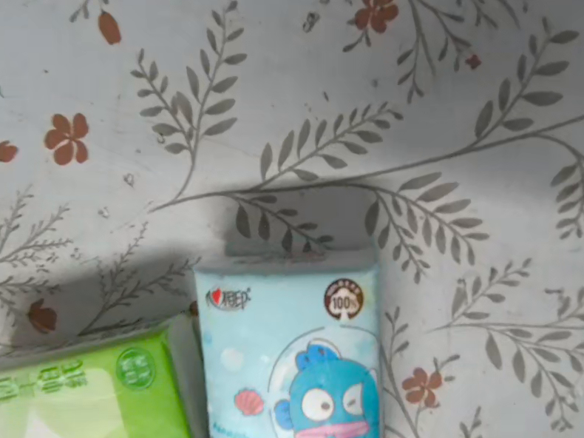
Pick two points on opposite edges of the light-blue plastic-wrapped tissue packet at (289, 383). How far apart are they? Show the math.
Actual span ≈ 5.2 cm
Endpoints: (208, 387), (377, 380)
Span in pixels = √((377 − 208)² + (387 − 380)²) = 169 px
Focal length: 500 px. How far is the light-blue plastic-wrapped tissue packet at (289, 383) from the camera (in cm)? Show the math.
Distance from the camera = focal length × actual span / span in pixels = 500 × 5.2 / 169 = 15.4 cm
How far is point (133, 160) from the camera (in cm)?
16.9
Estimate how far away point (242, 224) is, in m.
0.17
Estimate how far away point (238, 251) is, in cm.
17.1
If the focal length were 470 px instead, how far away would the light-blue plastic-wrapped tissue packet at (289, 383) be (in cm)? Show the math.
Distance from the camera = focal length × actual span / span in pixels = 470 × 5.2 / 169 = 14.5 cm
